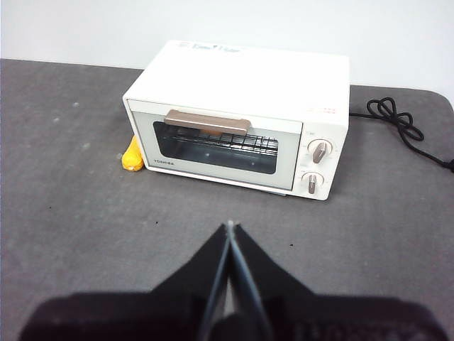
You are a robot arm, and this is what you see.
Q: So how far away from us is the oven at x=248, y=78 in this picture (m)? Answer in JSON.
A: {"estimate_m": 0.546}
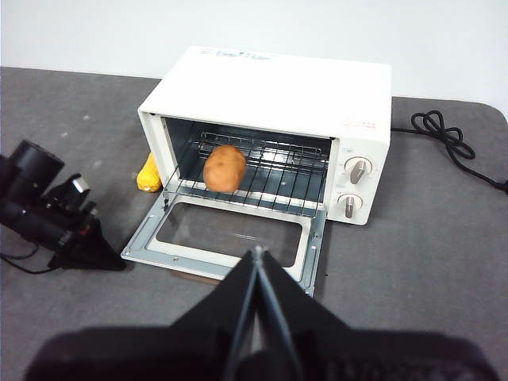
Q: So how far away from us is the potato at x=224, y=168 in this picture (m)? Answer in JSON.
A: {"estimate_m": 0.533}
